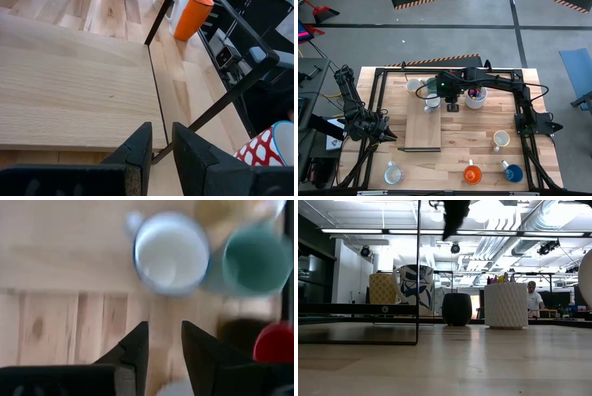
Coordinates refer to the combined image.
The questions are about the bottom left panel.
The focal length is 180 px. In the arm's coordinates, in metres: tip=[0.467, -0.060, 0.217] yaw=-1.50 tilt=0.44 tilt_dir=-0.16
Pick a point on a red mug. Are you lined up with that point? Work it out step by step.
Red mug: pixel (275, 344)
Going straight down, the gripper lands at: (142, 317)
Error right in the image ≈ 0.211 m
Error up in the image ≈ -0.041 m
Image right, in the arm's axes = (cos(yaw), sin(yaw)) = (cos(-1.50), sin(-1.50)) = (0.071, -0.997)
Image up, in the arm's axes = (-sin(yaw), cos(yaw)) = (0.997, 0.071)
Move = error right × image right + error up × image up = 0.211 × (0.071, -0.997) + (-0.041) × (0.997, 0.071) = (-0.026, -0.213) m
New position = tip + move = (0.467, -0.060) + (-0.026, -0.213) = (0.441, -0.273) m
Length of the move = √((-0.026)² + (-0.213)²) = 0.215 m
Lined up (within 0.02 m)? 0.215 ≥ 0.02, so no
